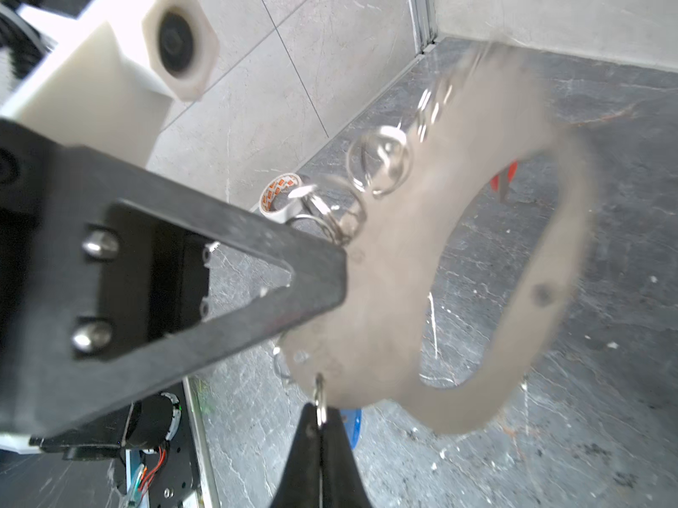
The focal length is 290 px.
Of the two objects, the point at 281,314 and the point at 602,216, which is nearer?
the point at 281,314

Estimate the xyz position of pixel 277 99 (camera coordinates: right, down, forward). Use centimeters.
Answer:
(-12.2, -28.1, 54.6)

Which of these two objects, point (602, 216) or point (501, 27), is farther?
point (501, 27)

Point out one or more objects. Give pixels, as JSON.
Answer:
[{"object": "flat grey teardrop-shaped tag", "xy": [396, 286]}]

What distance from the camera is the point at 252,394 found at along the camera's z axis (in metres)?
0.368

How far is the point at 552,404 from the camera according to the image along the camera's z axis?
256 millimetres

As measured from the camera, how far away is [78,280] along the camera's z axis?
66mm

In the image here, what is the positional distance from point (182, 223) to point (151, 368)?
0.115 feet

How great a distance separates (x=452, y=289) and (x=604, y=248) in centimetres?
14.3

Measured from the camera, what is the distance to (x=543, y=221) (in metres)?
0.331

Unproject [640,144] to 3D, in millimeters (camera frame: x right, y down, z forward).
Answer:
(326, -111, 331)

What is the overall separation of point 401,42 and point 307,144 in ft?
0.935

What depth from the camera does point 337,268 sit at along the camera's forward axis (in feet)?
0.264

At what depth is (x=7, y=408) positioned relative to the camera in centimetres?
5.8

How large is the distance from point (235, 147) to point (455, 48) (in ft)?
1.489

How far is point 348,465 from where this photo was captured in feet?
0.220

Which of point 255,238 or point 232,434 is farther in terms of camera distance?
point 232,434

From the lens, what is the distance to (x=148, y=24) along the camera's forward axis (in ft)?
0.300
